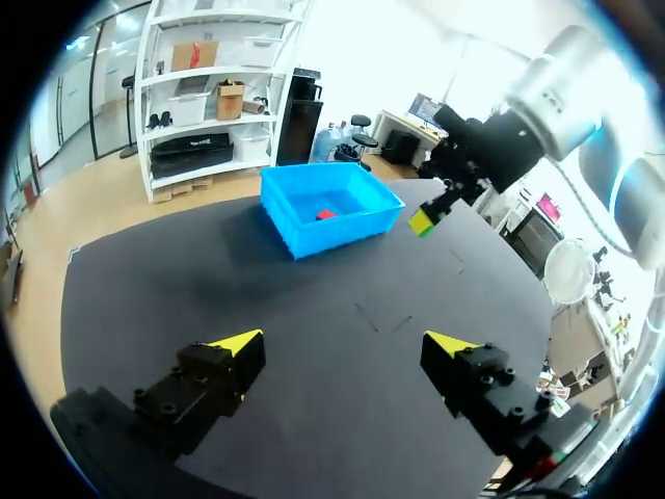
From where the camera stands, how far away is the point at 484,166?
16.7cm

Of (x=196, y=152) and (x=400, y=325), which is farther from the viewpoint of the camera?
(x=196, y=152)

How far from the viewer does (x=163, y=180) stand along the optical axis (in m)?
1.16

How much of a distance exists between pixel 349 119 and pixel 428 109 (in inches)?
41.11

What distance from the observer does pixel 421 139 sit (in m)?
2.63

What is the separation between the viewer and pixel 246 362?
0.09 m

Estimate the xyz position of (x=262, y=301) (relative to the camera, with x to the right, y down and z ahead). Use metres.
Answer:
(-0.104, 0.062, 0.267)

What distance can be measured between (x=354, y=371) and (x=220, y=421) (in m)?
0.17

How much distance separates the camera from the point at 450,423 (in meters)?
0.20

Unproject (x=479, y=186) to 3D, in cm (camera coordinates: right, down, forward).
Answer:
(13.9, -6.9, 18.3)

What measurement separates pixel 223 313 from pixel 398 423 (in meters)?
0.26

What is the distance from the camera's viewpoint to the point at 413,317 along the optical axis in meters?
0.31

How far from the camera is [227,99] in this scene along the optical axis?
102.4 centimetres

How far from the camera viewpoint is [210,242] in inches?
11.93

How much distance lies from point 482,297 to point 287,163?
200.5cm

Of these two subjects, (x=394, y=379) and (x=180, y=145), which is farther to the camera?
(x=180, y=145)

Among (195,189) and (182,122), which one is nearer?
(182,122)

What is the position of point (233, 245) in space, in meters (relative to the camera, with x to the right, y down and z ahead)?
(-0.171, -0.013, 0.312)

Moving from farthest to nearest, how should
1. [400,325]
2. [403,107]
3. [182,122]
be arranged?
1. [403,107]
2. [182,122]
3. [400,325]

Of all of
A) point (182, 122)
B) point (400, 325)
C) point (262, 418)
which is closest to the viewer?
point (262, 418)

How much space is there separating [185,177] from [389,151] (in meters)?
2.43

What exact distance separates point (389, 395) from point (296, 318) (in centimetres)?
15.3

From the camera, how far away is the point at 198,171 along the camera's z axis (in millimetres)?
1330
